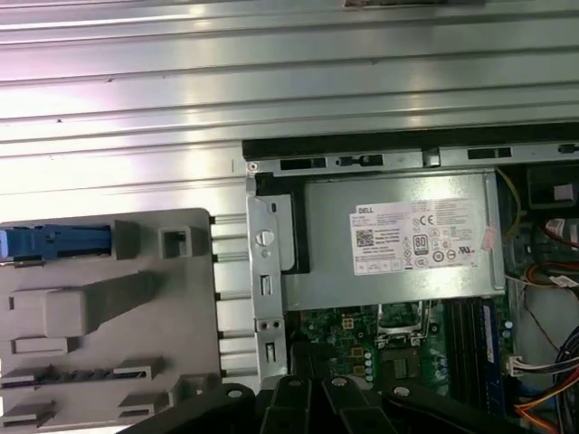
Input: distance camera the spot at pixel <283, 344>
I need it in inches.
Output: 8.0 inches
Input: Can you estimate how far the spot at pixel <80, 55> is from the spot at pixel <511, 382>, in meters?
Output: 0.551 meters
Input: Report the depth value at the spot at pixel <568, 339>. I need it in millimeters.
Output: 319 millimeters
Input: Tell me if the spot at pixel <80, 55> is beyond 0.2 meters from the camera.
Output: yes
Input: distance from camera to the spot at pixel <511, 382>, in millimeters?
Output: 342 millimeters
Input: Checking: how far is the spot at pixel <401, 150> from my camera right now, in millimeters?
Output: 211 millimeters
